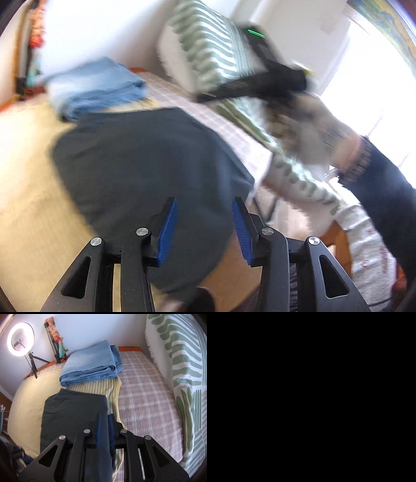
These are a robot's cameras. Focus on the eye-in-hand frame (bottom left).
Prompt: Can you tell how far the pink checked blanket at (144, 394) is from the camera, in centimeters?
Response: Approx. 24.4 cm.

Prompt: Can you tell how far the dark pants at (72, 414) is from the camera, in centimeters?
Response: Approx. 21.7 cm.

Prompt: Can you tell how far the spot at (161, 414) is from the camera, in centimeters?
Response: Approx. 20.6 cm.

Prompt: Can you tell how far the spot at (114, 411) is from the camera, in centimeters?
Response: Approx. 22.6 cm.

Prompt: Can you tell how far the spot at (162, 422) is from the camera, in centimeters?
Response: Approx. 19.4 cm.

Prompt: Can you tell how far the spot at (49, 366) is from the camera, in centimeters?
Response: Approx. 44.4 cm.

